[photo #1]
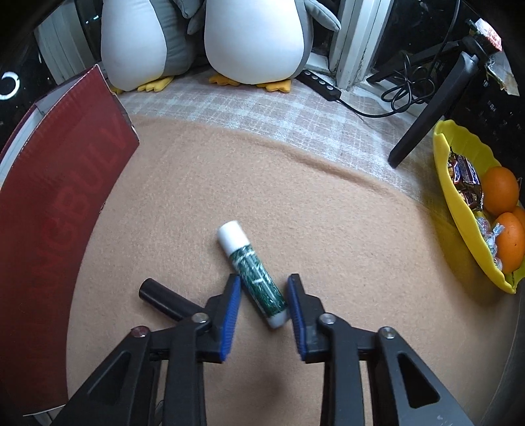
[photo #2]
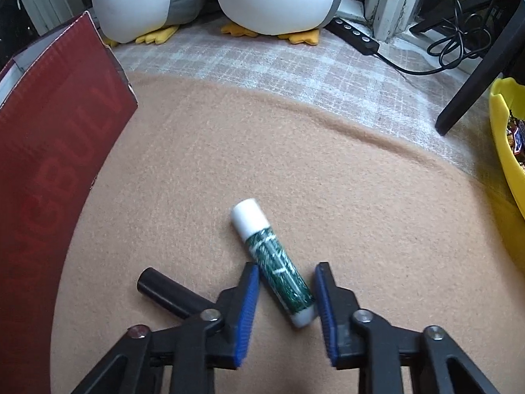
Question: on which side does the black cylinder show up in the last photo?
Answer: Left

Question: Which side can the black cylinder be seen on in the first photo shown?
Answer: Left

